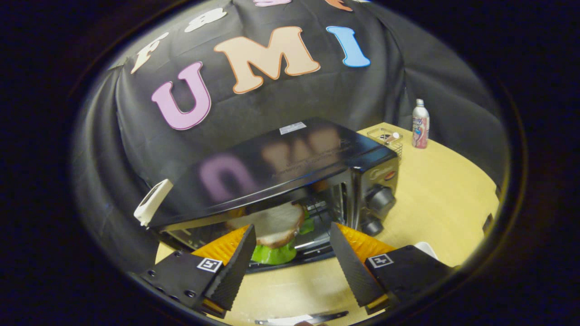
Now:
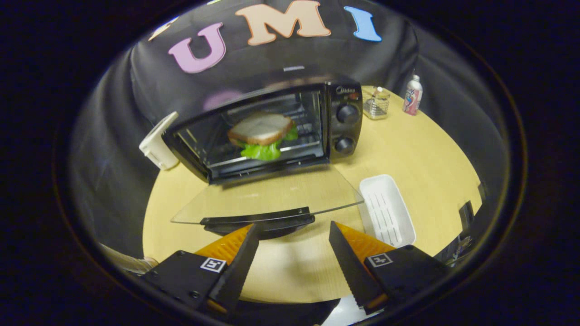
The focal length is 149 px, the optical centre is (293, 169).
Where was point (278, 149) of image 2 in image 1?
[292, 249]
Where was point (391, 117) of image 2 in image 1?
[404, 159]
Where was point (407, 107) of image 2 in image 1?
[417, 141]
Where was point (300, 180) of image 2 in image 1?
[323, 268]
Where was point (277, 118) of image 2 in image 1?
[283, 205]
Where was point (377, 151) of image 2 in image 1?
[403, 211]
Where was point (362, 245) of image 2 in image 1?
on the gripper
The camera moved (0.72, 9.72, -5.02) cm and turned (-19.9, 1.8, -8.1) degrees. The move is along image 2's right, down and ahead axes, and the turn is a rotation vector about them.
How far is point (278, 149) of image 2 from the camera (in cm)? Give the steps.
In image 1: (292, 249)
Lens distortion: too large to triangulate
Depth by eye: about 25.9 cm
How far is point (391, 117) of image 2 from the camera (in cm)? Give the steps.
In image 1: (404, 159)
Lens distortion: too large to triangulate
Depth by eye: about 41.1 cm
